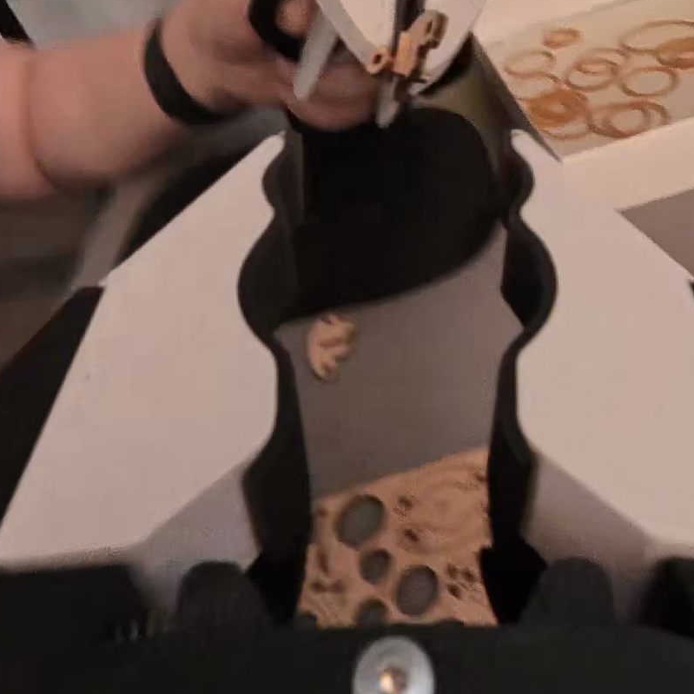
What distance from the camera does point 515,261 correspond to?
0.334 ft

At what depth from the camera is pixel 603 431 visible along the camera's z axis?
0.245 ft

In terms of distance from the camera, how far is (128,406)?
0.082 metres

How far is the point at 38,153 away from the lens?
0.413m

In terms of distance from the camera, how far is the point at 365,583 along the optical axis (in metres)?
0.213
